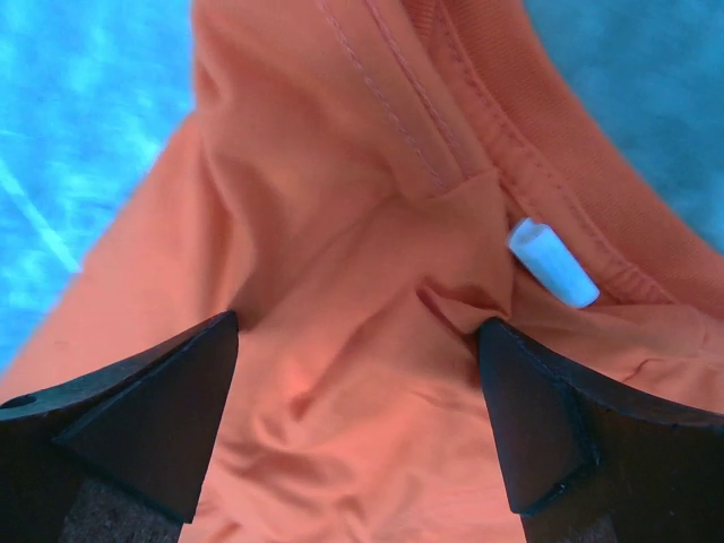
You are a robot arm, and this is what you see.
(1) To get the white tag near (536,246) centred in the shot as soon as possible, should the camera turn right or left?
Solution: right
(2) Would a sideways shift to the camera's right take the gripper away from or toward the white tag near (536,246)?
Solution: toward
